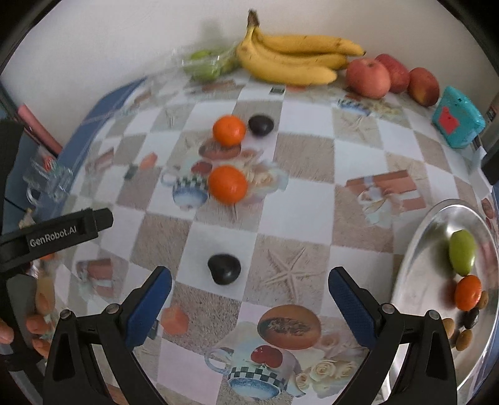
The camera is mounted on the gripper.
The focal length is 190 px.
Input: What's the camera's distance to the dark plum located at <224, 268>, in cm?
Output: 14.5 cm
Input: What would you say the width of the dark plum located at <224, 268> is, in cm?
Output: 2.5 cm
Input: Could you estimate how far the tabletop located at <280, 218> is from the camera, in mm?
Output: 173 mm
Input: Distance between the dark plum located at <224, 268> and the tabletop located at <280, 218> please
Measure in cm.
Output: 6.8 cm
